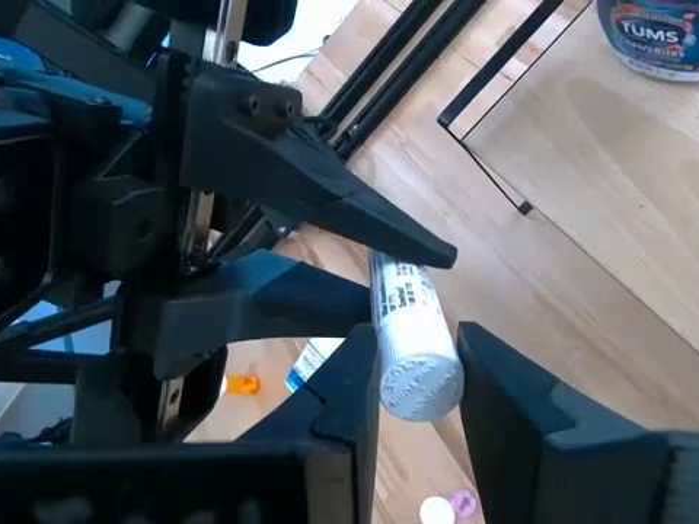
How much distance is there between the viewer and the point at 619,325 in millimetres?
371

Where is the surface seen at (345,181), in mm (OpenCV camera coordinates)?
(-1, -25, 144)

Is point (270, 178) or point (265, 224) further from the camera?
point (265, 224)

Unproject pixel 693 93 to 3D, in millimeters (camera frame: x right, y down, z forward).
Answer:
(188, -92, 245)

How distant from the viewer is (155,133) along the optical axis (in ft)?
0.455

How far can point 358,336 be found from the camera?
0.097m

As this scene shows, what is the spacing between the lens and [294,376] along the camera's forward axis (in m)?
0.547

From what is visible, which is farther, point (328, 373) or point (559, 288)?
point (559, 288)

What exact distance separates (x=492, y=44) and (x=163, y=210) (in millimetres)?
472

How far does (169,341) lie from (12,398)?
120.42 inches

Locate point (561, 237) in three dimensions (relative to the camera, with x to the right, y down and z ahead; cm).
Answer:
(19.2, -2.2, 41.5)

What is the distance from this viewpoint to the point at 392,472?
1.491ft

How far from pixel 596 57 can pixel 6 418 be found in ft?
10.336

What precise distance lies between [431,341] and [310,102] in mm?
609

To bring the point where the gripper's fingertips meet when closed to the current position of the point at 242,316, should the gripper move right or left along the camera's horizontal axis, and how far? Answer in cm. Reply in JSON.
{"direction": "left", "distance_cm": 5.3}

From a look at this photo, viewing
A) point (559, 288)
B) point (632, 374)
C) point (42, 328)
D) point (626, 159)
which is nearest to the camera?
point (626, 159)

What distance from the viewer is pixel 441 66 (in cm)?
53.6

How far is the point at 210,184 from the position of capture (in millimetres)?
142

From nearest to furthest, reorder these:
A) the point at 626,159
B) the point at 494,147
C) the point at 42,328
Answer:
1. the point at 626,159
2. the point at 494,147
3. the point at 42,328

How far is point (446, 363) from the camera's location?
0.092 meters

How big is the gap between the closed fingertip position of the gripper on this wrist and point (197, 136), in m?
0.086

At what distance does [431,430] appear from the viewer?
0.443m

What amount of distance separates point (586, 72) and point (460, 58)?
26.4 centimetres

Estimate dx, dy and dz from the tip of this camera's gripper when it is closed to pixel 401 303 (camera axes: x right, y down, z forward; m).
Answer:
(-0.004, -0.009, 0.003)

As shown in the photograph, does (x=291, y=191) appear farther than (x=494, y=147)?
No

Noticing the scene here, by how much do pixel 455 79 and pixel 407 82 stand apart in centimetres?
5.9

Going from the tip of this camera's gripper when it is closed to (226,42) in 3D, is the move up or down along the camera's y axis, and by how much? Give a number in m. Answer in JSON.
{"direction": "up", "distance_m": 0.084}
